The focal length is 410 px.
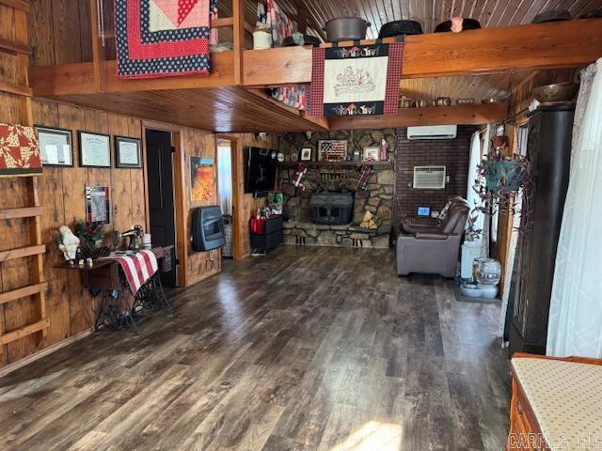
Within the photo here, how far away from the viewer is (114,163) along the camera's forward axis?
4016 millimetres

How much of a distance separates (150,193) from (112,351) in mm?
2427

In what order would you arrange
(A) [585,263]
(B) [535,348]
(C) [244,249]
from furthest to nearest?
(C) [244,249] → (B) [535,348] → (A) [585,263]

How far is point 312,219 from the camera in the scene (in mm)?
8555

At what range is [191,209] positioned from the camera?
540 centimetres

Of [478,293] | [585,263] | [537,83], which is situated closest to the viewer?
[585,263]

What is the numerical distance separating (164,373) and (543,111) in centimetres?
319

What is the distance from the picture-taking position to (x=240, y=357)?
328 centimetres

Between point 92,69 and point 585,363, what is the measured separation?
3516 mm

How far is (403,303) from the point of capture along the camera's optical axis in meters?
4.64

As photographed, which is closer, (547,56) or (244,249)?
(547,56)

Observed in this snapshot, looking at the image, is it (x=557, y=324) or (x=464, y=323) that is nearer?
(x=557, y=324)

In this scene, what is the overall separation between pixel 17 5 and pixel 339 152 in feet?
20.4

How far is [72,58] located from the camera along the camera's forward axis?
11.4ft

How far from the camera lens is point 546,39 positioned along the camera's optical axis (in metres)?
2.39

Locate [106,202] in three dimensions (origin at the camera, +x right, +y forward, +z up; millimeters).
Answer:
(-1887, 3947, 224)

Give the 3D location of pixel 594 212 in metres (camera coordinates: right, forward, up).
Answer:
(1.55, 2.15, 0.07)

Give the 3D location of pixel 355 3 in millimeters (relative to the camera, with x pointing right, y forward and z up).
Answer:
(429, 3225, 1765)

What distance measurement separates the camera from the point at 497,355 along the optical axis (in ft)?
10.8

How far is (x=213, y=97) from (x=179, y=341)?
212 cm

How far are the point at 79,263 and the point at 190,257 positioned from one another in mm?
2059

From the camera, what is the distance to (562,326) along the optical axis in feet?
7.81

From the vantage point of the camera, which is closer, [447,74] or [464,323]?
[447,74]
